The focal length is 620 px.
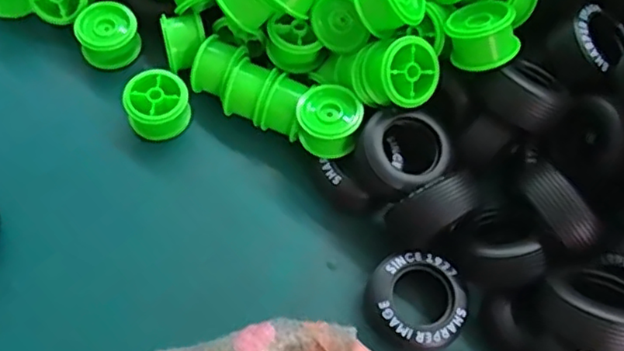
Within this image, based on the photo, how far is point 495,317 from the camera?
306 mm

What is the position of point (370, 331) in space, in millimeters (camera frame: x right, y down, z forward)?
(30, 79, 314)

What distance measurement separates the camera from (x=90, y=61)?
0.362m

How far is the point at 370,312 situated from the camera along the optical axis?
31.5 cm

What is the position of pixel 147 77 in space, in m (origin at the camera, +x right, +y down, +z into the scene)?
(-0.090, -0.054, 0.338)

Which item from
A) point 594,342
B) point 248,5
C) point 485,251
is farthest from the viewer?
point 248,5

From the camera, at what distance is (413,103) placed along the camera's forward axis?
1.005ft

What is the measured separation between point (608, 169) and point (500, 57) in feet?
0.250

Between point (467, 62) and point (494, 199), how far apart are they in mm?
77

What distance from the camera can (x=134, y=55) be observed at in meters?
0.367

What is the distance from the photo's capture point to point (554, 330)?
10.90 inches

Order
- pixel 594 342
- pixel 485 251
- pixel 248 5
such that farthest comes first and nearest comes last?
pixel 248 5, pixel 485 251, pixel 594 342

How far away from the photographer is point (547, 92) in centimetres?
30.6

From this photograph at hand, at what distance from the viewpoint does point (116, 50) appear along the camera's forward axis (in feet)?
1.177

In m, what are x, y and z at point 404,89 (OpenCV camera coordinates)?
(0.045, -0.042, 0.302)

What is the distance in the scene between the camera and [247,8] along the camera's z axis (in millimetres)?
328

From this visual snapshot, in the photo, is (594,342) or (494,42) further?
(494,42)

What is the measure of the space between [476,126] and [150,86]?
0.576ft

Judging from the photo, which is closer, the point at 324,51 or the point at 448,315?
the point at 448,315

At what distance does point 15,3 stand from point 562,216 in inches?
12.79

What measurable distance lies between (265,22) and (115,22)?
92 mm

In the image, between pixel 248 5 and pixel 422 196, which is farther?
pixel 248 5

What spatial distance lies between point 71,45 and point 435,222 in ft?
0.782
